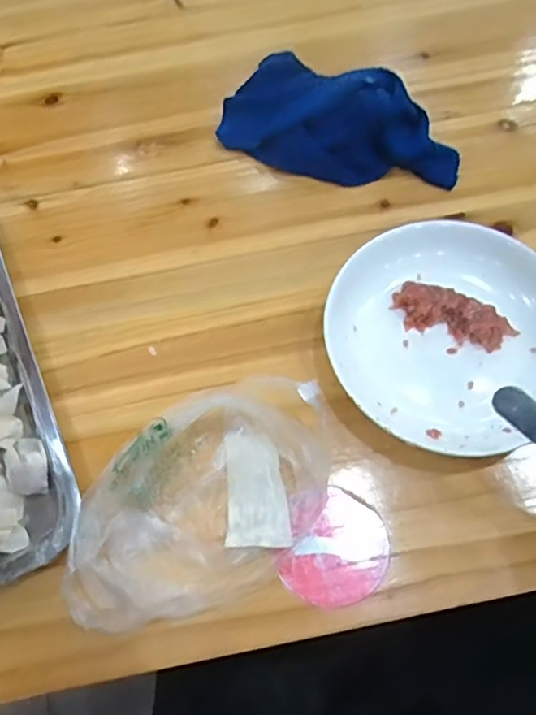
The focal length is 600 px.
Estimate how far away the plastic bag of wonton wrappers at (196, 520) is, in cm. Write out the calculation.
Opposite edges: (82, 500), (326, 500)
Physical size: about 15.6 cm
Size in the image = 326 - 82 = 244 px
Depth = focal length * physical size / size in the image = 600 * 15.6 / 244 = 38.4 cm
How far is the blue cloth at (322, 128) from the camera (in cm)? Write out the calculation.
Opposite edges: (222, 111), (459, 154)
Physical size: about 20.4 cm
Size in the image = sqrt((459 - 222)^2 + (154 - 111)^2) = 241 px
Depth = focal length * physical size / size in the image = 600 * 20.4 / 241 = 50.8 cm
